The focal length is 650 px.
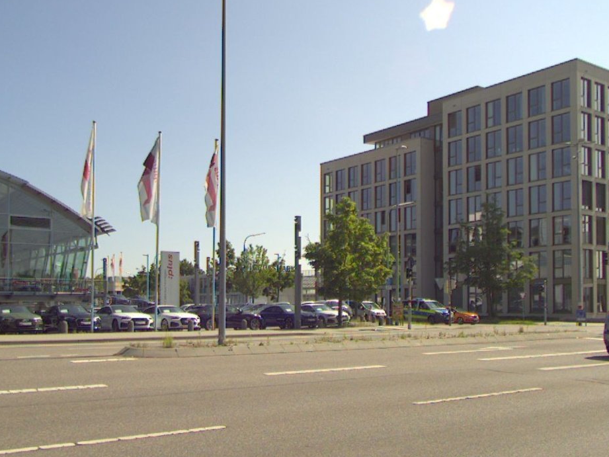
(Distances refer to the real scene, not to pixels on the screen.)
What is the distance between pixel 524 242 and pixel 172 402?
241 feet

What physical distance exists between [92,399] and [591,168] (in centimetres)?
7798

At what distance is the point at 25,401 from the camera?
7882 mm

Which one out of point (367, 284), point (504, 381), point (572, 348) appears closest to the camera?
point (504, 381)

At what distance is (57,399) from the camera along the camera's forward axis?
26.7ft

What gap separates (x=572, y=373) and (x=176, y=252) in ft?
90.9

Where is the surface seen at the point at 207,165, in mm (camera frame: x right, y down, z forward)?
(-4567, -2812, 30303)

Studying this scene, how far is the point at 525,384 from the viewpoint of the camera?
10763 mm

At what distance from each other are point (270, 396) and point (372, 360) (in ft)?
17.8

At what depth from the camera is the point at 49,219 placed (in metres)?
43.8

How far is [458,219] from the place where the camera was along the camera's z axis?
2723 inches

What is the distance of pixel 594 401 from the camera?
9.29 meters

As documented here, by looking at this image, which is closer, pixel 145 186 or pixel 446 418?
pixel 446 418

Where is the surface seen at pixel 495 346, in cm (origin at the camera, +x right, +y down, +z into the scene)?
(511, 309, 1827)

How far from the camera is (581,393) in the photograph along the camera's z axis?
9983mm

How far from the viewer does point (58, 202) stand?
146ft

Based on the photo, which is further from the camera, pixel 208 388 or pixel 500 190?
pixel 500 190

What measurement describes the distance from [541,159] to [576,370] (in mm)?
66890

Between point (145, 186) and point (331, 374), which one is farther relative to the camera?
point (145, 186)

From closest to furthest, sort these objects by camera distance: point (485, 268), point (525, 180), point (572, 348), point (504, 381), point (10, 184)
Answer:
point (504, 381), point (572, 348), point (10, 184), point (485, 268), point (525, 180)

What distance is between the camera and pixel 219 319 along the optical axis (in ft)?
50.8

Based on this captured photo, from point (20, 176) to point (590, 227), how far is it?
59.3 m

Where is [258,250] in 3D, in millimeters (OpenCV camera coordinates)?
(-4361, 2032, 60450)
